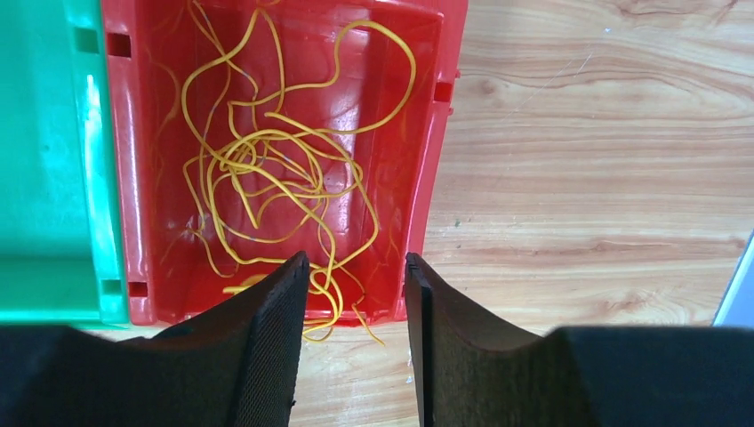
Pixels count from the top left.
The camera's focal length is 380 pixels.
[request] How far would my fingertips travel in a straight line to get to the red bin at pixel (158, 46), in centimetres? A rough figure will do.
[reply] 11
